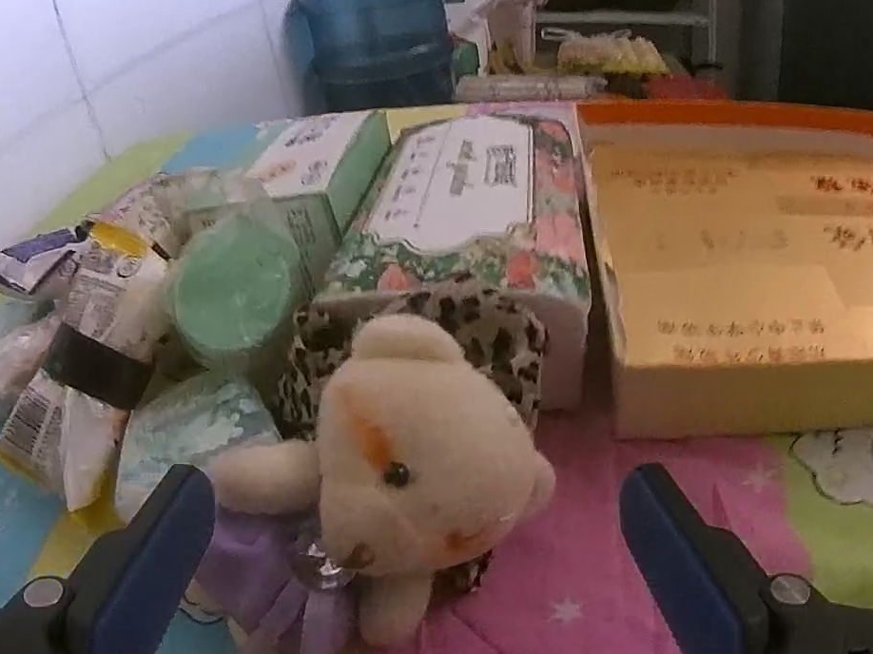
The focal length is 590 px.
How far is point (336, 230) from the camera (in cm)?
21.5
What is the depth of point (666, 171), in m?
0.31
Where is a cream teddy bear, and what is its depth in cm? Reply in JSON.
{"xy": [419, 468], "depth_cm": 11.6}
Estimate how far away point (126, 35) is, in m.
0.56
